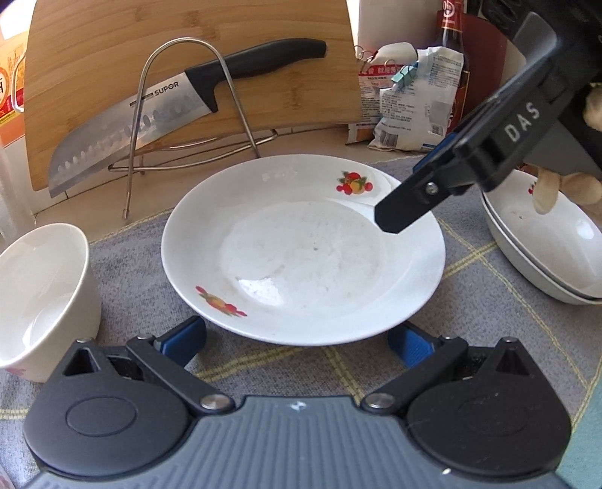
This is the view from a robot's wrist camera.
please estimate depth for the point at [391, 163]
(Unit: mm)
308 mm.
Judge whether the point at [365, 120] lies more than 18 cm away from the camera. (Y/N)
Y.
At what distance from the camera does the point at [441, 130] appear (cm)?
31.5 cm.
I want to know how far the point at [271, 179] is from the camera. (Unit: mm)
232 mm.
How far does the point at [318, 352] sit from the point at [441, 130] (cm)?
33.0 cm.
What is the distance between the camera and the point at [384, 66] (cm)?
31.4 cm.
